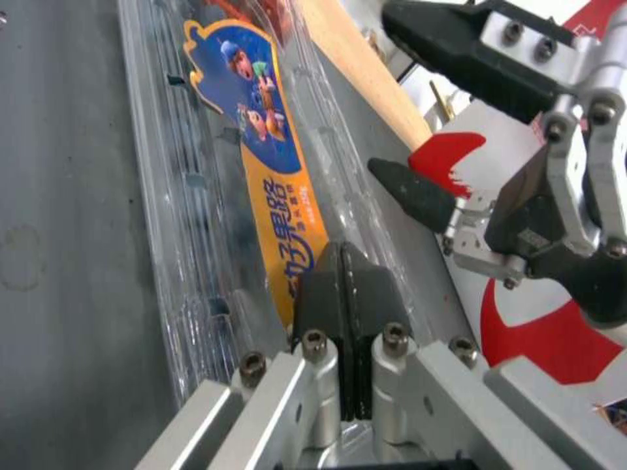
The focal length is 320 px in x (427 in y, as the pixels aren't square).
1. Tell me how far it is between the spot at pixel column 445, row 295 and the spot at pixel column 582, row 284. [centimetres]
About 19.1 cm.
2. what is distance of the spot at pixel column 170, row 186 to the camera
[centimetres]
About 13.4 cm.
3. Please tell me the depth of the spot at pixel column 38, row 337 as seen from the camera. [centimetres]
About 8.3 cm.
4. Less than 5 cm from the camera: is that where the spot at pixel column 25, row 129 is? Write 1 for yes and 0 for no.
0
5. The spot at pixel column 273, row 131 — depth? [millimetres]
About 161 mm.
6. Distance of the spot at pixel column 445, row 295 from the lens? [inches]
About 13.6 in.
